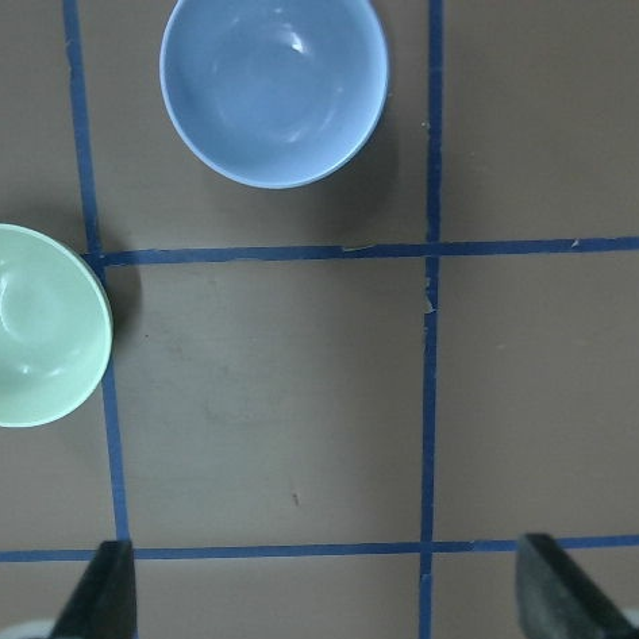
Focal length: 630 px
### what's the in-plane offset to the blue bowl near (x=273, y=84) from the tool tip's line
left: 14 millimeters / up: 187 millimeters

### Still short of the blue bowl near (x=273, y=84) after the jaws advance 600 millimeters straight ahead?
nope

